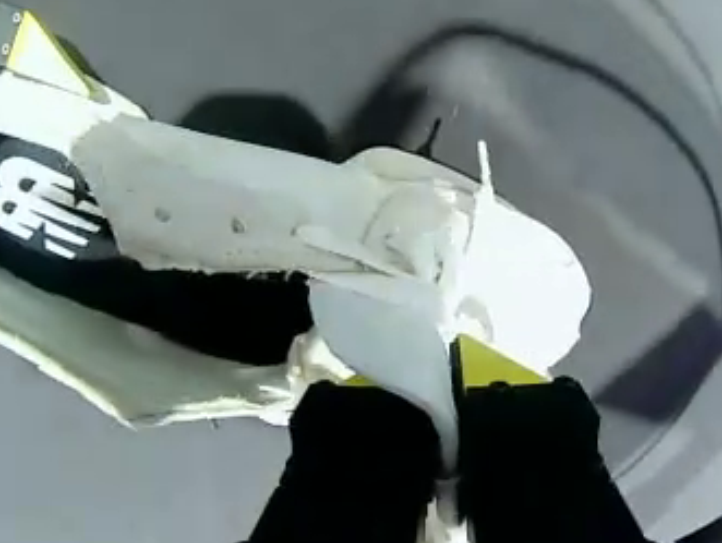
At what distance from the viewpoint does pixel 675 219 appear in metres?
0.253

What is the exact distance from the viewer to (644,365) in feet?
0.940

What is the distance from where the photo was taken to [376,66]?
18.7 cm

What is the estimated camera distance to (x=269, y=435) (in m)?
0.233

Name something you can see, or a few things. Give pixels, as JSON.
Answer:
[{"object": "shoe", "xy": [208, 227]}, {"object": "dark insole", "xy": [20, 201]}]

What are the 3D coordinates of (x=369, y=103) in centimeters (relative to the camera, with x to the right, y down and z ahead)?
(0.3, -7.2, 19.2)

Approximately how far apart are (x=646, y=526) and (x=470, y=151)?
45.7cm

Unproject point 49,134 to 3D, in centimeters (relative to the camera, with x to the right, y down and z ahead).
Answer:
(-10.9, -3.8, 12.8)

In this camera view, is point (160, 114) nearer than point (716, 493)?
Yes

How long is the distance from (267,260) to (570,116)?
180 millimetres

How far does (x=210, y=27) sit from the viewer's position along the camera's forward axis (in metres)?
0.167

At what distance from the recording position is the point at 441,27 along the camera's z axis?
0.611 ft

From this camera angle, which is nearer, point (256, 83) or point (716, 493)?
point (256, 83)

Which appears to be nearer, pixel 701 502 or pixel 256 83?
pixel 256 83

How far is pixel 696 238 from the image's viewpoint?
0.264 m

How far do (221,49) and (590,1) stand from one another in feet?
0.629

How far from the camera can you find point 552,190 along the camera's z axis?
0.736ft

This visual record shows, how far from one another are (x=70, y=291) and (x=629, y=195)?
28.7 cm
